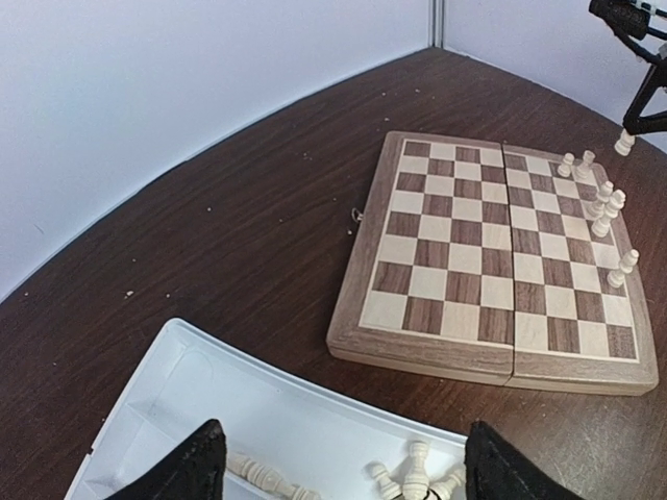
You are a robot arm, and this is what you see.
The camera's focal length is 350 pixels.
Euclidean distance the point at (437, 180) to the point at (410, 408) (cm): 23.0
the point at (437, 180) z-depth (cm): 35.6
closer to camera (the point at (409, 415) vs the point at (332, 121)): point at (409, 415)
the point at (257, 184) observed depth (cm): 42.0
camera range to the point at (410, 408) (cm): 24.7
